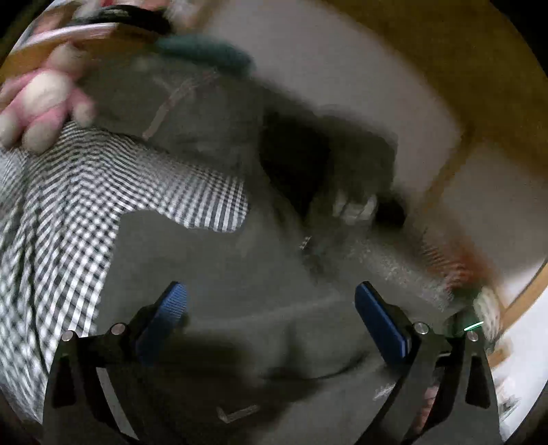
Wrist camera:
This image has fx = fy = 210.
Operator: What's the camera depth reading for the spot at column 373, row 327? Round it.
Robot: The camera is 9 cm from the spot at column 373, row 327.
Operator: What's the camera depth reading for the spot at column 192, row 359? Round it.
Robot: The camera is 15 cm from the spot at column 192, row 359.
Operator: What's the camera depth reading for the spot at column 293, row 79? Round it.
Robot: The camera is 89 cm from the spot at column 293, row 79.
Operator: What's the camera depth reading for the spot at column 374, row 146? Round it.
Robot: The camera is 58 cm from the spot at column 374, row 146.
